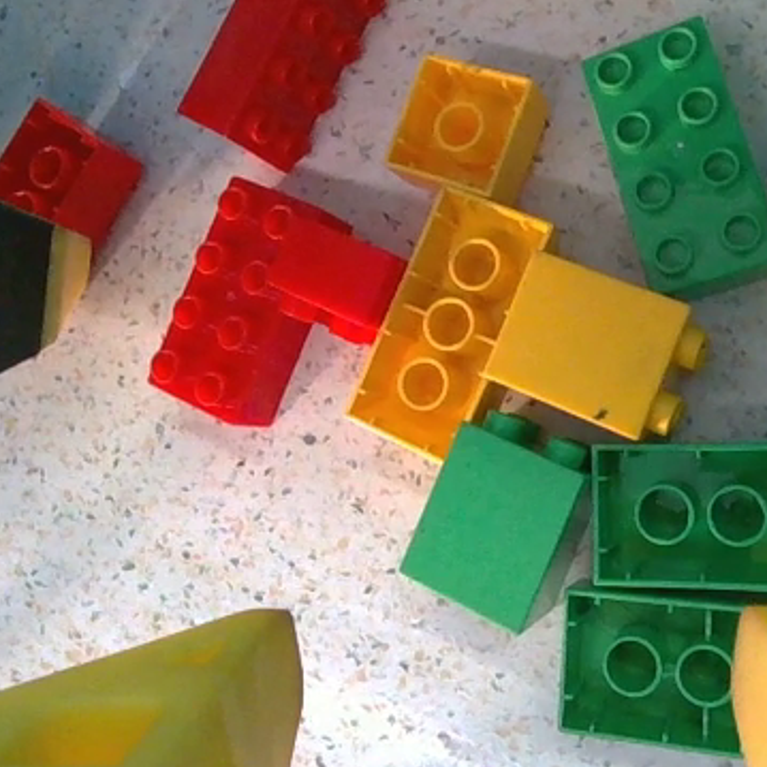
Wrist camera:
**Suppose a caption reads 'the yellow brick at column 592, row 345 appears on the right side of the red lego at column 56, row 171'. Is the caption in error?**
no

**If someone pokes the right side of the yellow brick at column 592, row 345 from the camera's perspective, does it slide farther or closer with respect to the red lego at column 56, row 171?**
closer

